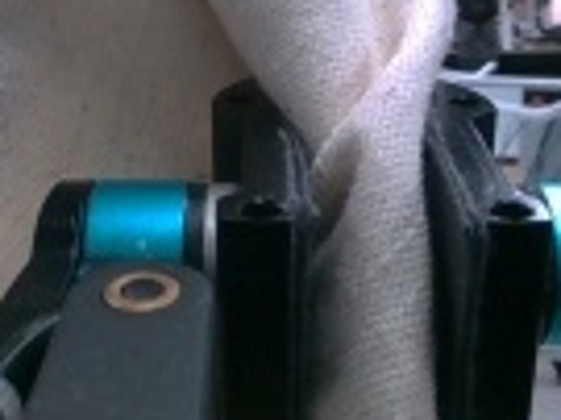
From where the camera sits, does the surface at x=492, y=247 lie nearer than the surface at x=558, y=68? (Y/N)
Y

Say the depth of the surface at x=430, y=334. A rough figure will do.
From where the picture was taken, the surface at x=430, y=334 is about 9 centimeters away.

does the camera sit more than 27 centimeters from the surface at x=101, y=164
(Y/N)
N

